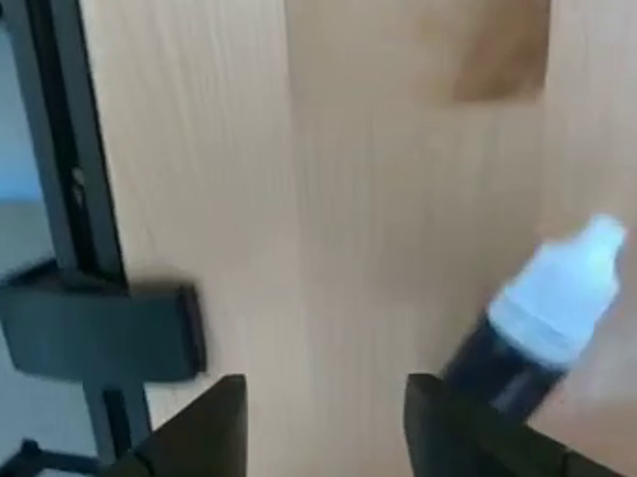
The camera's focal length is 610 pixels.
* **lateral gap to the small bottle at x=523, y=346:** 1.4 inches right
